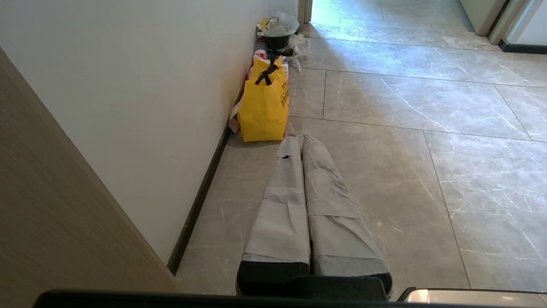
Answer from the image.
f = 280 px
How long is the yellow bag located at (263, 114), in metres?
0.30

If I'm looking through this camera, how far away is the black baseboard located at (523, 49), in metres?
1.57

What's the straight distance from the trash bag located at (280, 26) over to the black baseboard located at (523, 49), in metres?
1.41

